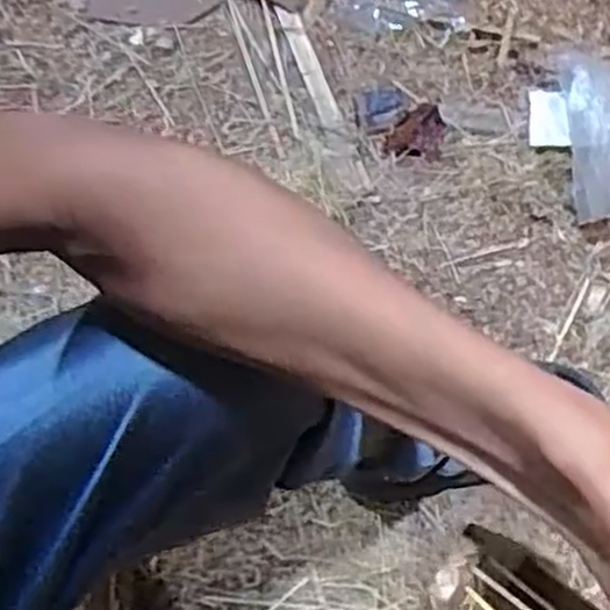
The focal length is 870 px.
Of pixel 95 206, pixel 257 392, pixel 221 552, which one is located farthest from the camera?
pixel 221 552

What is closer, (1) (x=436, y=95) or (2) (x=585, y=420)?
(2) (x=585, y=420)

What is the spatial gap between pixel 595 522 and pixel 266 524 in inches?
22.80

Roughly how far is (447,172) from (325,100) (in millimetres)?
162

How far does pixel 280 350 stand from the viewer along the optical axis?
313mm

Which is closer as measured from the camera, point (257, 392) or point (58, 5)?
point (257, 392)

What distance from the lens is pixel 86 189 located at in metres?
0.322

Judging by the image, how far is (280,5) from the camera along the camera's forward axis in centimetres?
100.2

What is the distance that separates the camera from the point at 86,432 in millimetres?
388

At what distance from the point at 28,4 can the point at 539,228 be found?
624 millimetres

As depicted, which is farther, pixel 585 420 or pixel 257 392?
pixel 257 392

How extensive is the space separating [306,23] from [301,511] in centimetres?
55.2

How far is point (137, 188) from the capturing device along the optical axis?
323mm

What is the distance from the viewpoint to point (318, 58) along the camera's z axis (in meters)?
0.975

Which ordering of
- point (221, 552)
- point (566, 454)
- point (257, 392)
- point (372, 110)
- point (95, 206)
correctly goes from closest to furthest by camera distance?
1. point (566, 454)
2. point (95, 206)
3. point (257, 392)
4. point (221, 552)
5. point (372, 110)

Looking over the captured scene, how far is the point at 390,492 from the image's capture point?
0.818m

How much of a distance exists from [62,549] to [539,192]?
643 mm

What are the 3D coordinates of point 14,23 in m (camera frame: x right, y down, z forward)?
(-0.320, -0.313, 0.977)

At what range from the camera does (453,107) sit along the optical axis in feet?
3.147

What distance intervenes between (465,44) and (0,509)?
74.0 centimetres

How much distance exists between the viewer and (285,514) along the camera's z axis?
80.3 centimetres

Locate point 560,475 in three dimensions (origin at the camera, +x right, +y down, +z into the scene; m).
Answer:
(0.076, 0.051, 0.257)

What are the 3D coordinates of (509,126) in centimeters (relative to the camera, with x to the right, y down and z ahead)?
(22.7, -19.9, 93.8)
